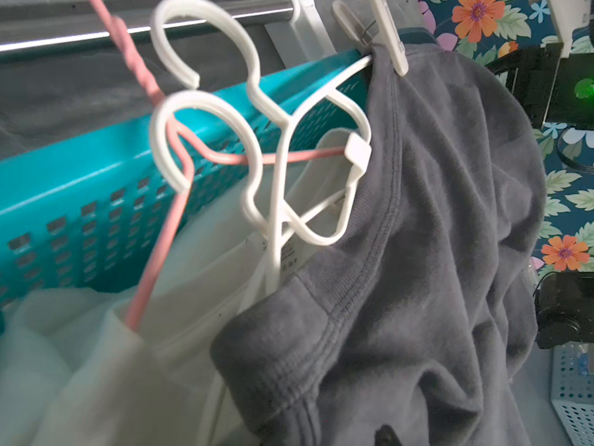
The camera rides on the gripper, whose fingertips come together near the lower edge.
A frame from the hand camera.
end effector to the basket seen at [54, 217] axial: 3 cm
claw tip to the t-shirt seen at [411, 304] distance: 6 cm
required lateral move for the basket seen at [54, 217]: left
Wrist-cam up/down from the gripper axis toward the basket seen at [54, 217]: up
